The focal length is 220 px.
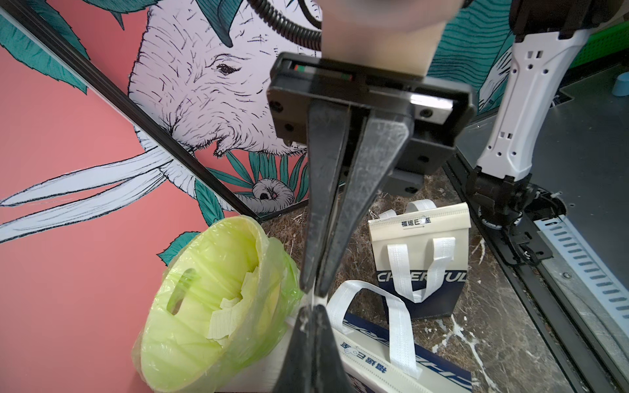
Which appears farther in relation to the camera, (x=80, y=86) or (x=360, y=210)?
(x=80, y=86)

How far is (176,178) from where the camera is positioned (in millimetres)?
730

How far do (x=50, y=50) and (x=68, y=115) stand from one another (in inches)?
6.10

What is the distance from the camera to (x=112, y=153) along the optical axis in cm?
59.2

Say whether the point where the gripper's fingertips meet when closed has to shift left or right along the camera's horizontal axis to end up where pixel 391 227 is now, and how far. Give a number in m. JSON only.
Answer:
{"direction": "right", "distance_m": 0.110}

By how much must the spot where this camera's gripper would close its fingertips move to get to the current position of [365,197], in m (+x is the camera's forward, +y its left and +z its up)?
(0.000, -0.024, 0.048)

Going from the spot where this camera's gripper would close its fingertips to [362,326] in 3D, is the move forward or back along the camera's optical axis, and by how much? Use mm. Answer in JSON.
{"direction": "forward", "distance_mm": 212}

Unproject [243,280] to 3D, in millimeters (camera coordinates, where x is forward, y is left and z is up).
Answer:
(567, 169, -216)

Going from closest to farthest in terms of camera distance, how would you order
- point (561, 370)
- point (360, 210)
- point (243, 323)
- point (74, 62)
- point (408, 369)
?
point (360, 210)
point (408, 369)
point (243, 323)
point (561, 370)
point (74, 62)

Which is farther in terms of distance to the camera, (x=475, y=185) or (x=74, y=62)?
(x=74, y=62)

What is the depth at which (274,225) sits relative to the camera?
2.787 ft

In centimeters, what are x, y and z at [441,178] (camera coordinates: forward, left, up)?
(60.3, -36.2, 3.1)

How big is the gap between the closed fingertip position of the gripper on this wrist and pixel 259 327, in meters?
0.252

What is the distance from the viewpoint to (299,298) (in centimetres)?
37.7

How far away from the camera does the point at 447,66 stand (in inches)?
22.25

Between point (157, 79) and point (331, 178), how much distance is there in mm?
712

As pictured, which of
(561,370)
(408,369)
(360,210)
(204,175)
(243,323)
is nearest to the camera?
(360,210)

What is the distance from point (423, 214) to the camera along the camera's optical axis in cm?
28.1

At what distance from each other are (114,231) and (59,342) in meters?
0.216

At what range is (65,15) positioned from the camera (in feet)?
1.668

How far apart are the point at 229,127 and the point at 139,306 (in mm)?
502

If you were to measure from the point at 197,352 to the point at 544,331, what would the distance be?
608 millimetres

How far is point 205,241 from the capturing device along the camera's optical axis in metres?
0.483

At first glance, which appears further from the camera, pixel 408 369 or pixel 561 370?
pixel 561 370

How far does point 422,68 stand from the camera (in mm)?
108

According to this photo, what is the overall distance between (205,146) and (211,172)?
0.371 ft

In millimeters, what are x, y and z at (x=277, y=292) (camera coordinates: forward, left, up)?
(347, 49, -150)
